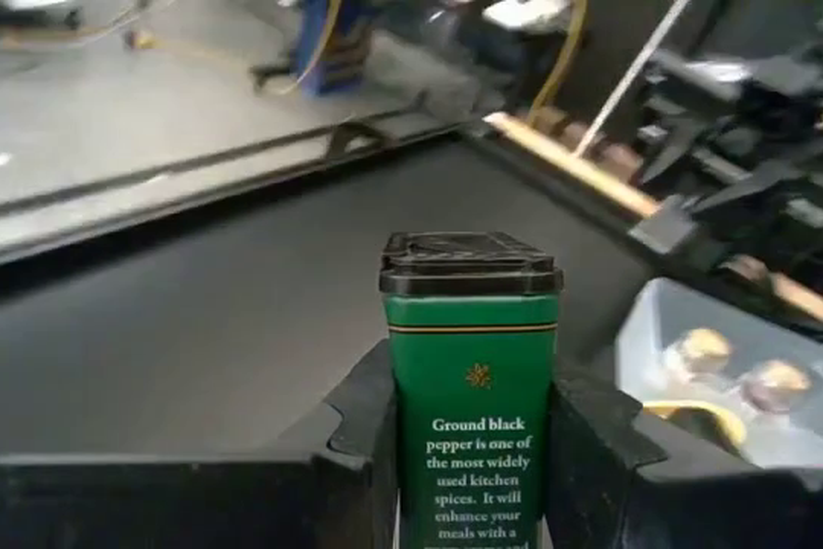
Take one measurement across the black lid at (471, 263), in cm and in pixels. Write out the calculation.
True size ≈ 2.7 cm
Opposite edges: (383, 263), (554, 263)
Apparent size = 554 - 383 = 171 px
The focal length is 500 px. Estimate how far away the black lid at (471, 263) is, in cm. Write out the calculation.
Distance from the camera = focal length · true size / apparent size = 500 · 2.7 / 171 = 7.9 cm
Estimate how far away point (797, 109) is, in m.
0.378
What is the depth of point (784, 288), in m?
0.662
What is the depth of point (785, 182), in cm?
37.6
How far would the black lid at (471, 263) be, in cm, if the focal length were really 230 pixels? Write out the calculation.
Distance from the camera = focal length · true size / apparent size = 230 · 2.7 / 171 = 3.6 cm
